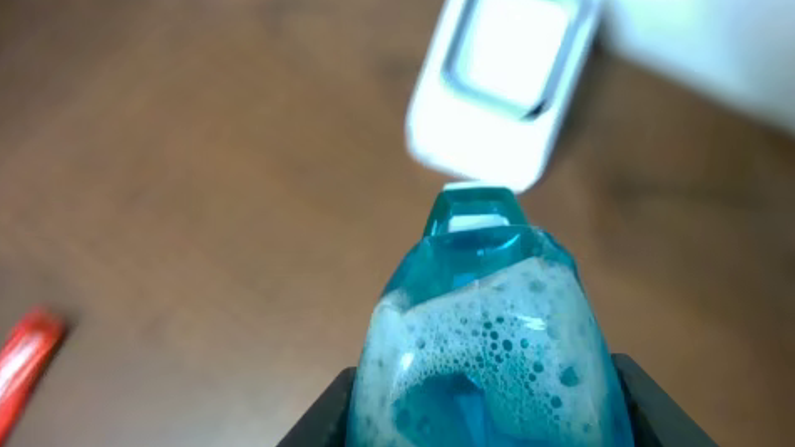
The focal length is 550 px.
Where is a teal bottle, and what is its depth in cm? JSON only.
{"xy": [489, 431], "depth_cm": 7.3}
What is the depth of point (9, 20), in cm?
42.2
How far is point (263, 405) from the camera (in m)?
0.348
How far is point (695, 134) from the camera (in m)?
0.401
